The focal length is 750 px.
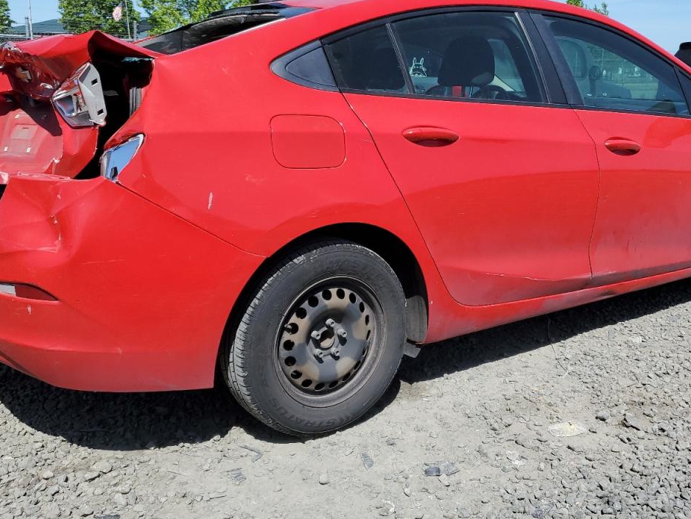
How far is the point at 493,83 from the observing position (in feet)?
10.4

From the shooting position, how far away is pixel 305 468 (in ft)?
8.82

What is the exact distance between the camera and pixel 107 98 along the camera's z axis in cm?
248

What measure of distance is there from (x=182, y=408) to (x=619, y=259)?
2142 mm

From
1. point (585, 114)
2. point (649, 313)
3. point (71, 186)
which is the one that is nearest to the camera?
point (71, 186)

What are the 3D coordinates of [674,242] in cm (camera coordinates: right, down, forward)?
(171, -9, 387)

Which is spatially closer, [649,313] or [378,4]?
[378,4]

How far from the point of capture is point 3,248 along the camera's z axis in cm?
238

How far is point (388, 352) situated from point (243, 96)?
1112 millimetres

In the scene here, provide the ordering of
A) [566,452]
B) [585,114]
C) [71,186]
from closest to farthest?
1. [71,186]
2. [566,452]
3. [585,114]

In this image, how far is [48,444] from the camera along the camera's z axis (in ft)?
9.26

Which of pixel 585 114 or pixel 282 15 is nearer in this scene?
pixel 282 15

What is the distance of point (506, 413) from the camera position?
3081 mm

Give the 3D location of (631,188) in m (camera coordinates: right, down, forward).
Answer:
(1.35, -0.34, 3.51)

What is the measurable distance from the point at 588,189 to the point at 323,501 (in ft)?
5.95

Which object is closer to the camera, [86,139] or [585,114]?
[86,139]

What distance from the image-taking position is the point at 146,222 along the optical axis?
7.51 ft

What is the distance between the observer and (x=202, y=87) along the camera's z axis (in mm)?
2413

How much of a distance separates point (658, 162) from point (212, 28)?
7.23 feet

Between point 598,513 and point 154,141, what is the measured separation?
181cm

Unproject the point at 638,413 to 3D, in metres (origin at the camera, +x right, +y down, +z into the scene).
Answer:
(1.20, 0.63, 3.09)

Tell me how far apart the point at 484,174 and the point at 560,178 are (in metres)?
0.46

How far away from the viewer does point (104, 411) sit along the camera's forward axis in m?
3.08
